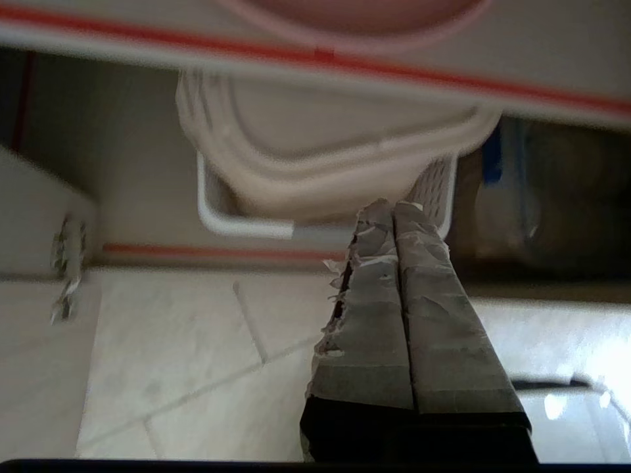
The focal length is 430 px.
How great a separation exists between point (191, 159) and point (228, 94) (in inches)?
12.90

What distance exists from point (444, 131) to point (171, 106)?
16.89 inches

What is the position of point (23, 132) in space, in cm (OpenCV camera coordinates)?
(-36.7, -13.2, 57.9)

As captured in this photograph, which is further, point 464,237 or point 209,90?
point 464,237

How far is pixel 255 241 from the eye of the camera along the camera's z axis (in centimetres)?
61.1

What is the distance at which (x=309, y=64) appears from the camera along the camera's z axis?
21.1 cm

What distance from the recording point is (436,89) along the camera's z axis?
22.8 centimetres

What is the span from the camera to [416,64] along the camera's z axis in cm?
22.2

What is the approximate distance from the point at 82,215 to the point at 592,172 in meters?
0.61

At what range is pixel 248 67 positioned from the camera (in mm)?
215

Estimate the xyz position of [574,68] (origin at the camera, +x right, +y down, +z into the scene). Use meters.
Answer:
(0.155, -0.100, 0.240)

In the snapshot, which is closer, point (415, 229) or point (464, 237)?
point (415, 229)

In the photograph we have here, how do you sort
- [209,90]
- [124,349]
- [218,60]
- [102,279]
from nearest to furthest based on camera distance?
[218,60], [209,90], [102,279], [124,349]

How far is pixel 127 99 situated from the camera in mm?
603

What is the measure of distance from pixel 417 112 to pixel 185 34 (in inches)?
7.08

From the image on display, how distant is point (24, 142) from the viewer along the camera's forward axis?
57.8 centimetres

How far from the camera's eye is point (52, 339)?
457mm

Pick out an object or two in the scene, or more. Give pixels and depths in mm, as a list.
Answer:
- pale lidded container [329,150]: 311 mm
- white slotted basket [244,226]: 410 mm
